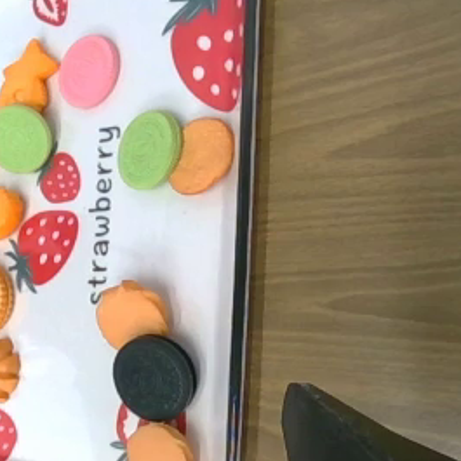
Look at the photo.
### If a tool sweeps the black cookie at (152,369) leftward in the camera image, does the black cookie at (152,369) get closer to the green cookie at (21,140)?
Yes

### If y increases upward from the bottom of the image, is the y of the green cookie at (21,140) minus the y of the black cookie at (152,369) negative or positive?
Positive

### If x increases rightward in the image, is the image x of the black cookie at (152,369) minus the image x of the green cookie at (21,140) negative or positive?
Positive

